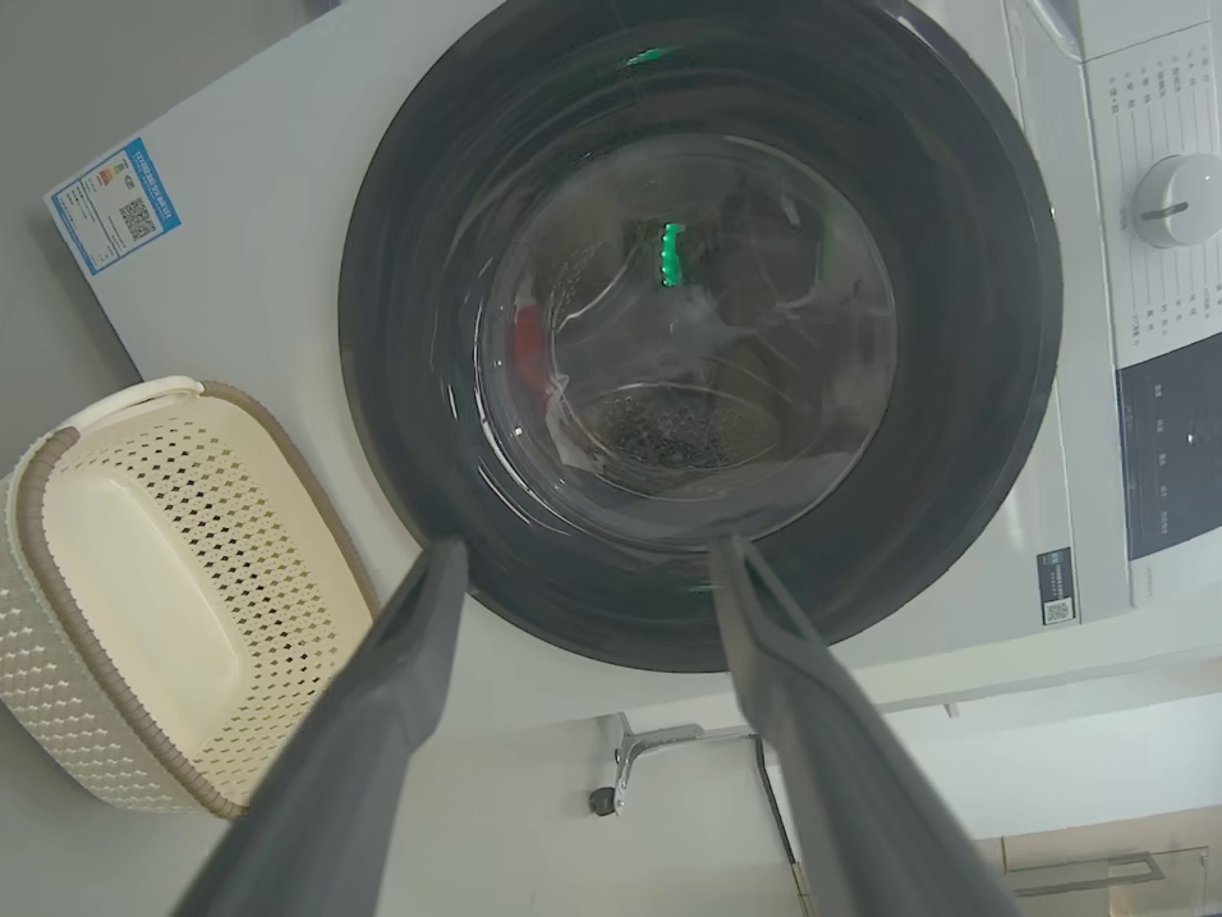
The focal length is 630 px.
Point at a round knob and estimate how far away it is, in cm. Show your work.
Location: (1186, 189)
Edge pixels: (1184, 155), (1184, 244)
Size in the image = 244 − 155 = 89 px
Physical size ≈ 5.0 cm
Depth = focal length × physical size / size in the image = 630 × 5.0 / 89 = 35.4 cm
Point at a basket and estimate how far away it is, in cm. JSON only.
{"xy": [152, 586], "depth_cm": 50.0}
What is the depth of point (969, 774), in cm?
244.6
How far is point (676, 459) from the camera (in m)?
0.524
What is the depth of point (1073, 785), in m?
2.351
